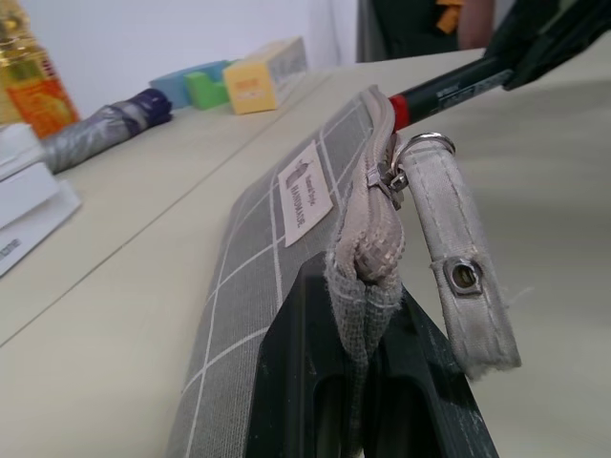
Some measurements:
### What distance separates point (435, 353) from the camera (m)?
0.065

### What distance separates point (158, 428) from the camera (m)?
0.134

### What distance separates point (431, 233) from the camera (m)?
0.068

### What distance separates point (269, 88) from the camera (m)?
0.480

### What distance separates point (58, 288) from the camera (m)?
0.234

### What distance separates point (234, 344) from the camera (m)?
0.129

